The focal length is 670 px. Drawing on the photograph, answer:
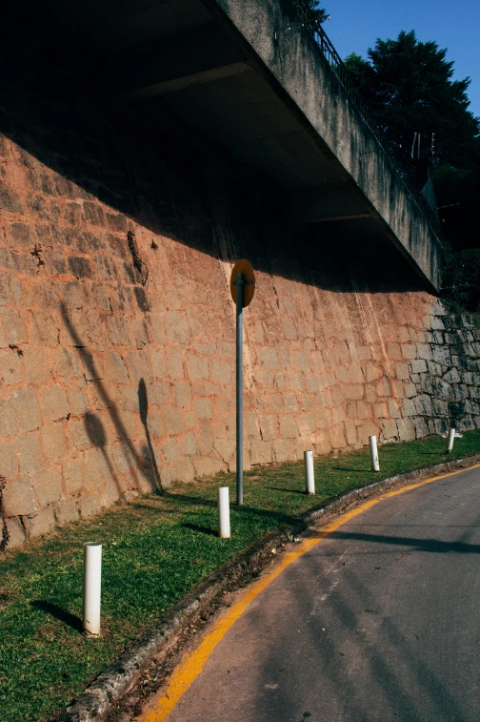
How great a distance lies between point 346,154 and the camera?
41.2ft

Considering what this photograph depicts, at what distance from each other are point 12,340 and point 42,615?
11.7ft

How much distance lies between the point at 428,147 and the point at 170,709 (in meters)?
35.5

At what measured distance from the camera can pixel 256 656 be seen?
4397 millimetres

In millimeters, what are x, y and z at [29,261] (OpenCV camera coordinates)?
(-2529, -1187, 8003)

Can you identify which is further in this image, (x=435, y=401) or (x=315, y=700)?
(x=435, y=401)

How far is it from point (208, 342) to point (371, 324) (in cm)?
721

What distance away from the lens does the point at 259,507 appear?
27.5 ft

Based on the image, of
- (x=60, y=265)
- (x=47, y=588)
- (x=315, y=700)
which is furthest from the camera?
(x=60, y=265)

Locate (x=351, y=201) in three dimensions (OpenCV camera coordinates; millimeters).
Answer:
(2381, -3384, 14184)

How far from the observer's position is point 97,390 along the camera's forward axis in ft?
28.4

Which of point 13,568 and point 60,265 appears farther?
point 60,265

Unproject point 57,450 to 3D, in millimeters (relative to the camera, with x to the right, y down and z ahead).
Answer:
(-2121, 1041, 7780)

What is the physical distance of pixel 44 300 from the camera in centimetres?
810

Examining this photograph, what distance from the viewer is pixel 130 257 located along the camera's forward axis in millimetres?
10148

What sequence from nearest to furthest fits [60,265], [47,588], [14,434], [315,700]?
[315,700]
[47,588]
[14,434]
[60,265]

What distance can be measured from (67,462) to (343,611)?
402cm

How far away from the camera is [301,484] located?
33.7 feet

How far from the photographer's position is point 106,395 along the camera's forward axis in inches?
347

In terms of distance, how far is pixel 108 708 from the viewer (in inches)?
143

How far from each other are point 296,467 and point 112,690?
871 centimetres

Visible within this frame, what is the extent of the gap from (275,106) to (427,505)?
6447 millimetres

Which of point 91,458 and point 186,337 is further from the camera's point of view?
point 186,337
